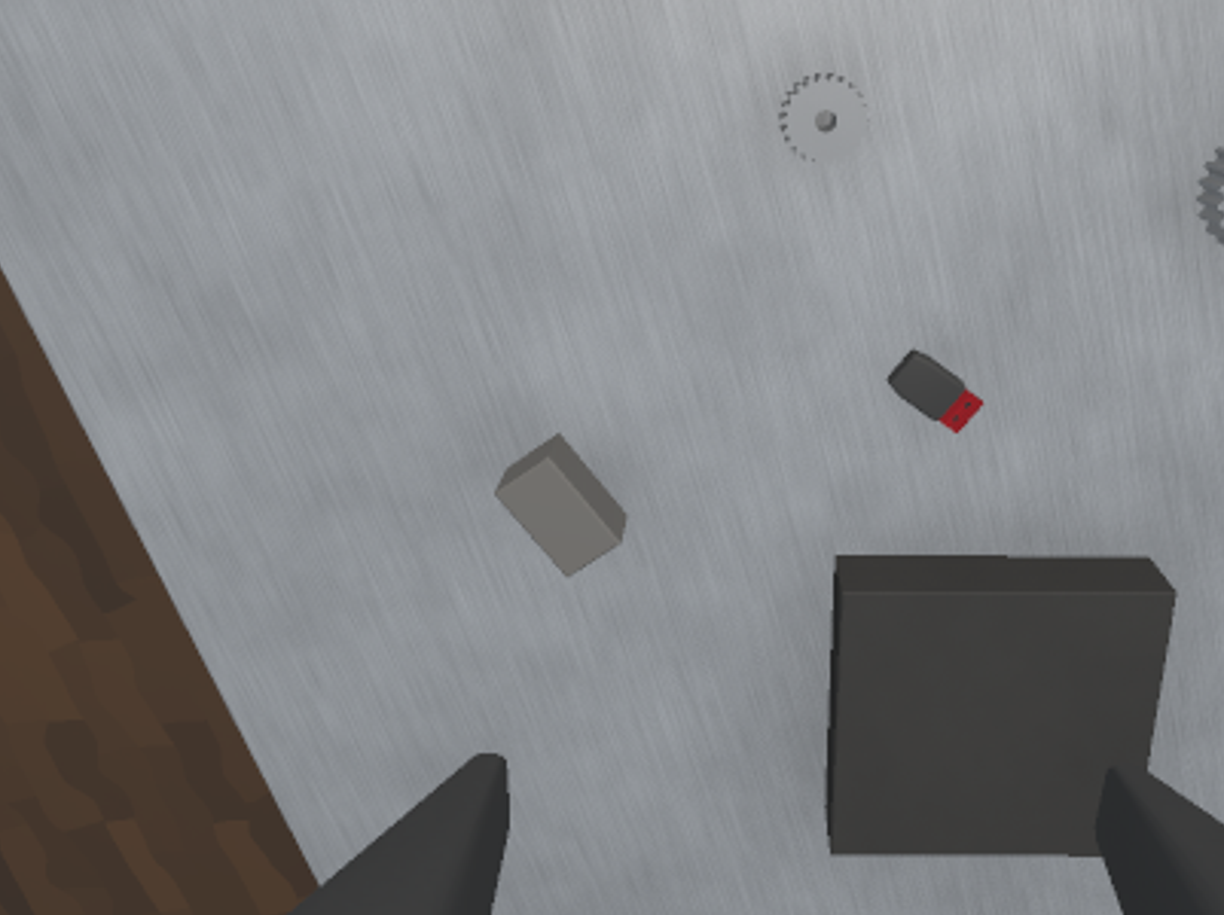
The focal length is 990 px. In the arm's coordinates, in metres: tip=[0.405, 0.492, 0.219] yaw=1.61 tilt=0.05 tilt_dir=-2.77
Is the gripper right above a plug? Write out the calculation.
Plug: pixel (935, 391)
Spot straight below the gripper: (755, 245)
Error right in the picture ≈ 0.061 m
Error up in the picture ≈ -0.045 m
Picture right, in the arm's axes = (cos(yaw), sin(yaw)) = (cos(1.61), sin(1.61)) = (-0.039, 0.999)
Picture up, in the arm's axes = (-sin(yaw), cos(yaw)) = (-0.999, -0.039)
Move = error right · picture right + error up · picture up = 0.061 · (-0.039, 0.999) + (-0.045) · (-0.999, -0.039) = (0.043, 0.063) m
New position = tip + move = (0.405, 0.492) + (0.043, 0.063) = (0.448, 0.555) m
Length of the move = √(0.043² + 0.063²) = 0.076 m
Lined up (within 0.02 m)? 0.076 ≥ 0.02, so no
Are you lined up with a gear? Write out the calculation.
Gear: pixel (840, 129)
Spot straight below the gripper: (755, 245)
Error right in the picture ≈ 0.024 m
Error up in the picture ≈ 0.039 m
Picture right, in the arm's axes = (cos(yaw), sin(yaw)) = (cos(1.61), sin(1.61)) = (-0.039, 0.999)
Picture up, in the arm's axes = (-sin(yaw), cos(yaw)) = (-0.999, -0.039)
Move = error right · picture right + error up · picture up = 0.024 · (-0.039, 0.999) + 0.039 · (-0.999, -0.039) = (-0.040, 0.022) m
New position = tip + move = (0.405, 0.492) + (-0.040, 0.022) = (0.365, 0.514) m
Length of the move = √((-0.040)² + 0.022²) = 0.046 m
Lined up (within 0.02 m)? 0.046 ≥ 0.02, so no
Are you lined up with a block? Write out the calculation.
Block: pixel (563, 504)
Spot straight below the gripper: (755, 245)
Error right in the picture ≈ -0.060 m
Error up in the picture ≈ -0.084 m
Picture right, in the arm's axes = (cos(yaw), sin(yaw)) = (cos(1.61), sin(1.61)) = (-0.039, 0.999)
Picture up, in the arm's axes = (-sin(yaw), cos(yaw)) = (-0.999, -0.039)
Move = error right · picture right + error up · picture up = -0.060 · (-0.039, 0.999) + (-0.084) · (-0.999, -0.039) = (0.086, -0.057) m
New position = tip + move = (0.405, 0.492) + (0.086, -0.057) = (0.491, 0.435) m
Length of the move = √(0.086² + (-0.057)²) = 0.103 m
Lined up (within 0.02 m)? 0.103 ≥ 0.02, so no
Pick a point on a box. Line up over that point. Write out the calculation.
Box: pixel (987, 699)
Spot straight below the gripper: (755, 245)
Error right in the picture ≈ 0.087 m
Error up in the picture ≈ -0.154 m
Picture right, in the arm's axes = (cos(yaw), sin(yaw)) = (cos(1.61), sin(1.61)) = (-0.039, 0.999)
Picture up, in the arm's axes = (-sin(yaw), cos(yaw)) = (-0.999, -0.039)
Move = error right · picture right + error up · picture up = 0.087 · (-0.039, 0.999) + (-0.154) · (-0.999, -0.039) = (0.150, 0.093) m
New position = tip + move = (0.405, 0.492) + (0.150, 0.093) = (0.555, 0.585) m
Length of the move = √(0.150² + 0.093²) = 0.176 m
Lined up before moving (within 0.02 m)? 0.176 ≥ 0.02, so no
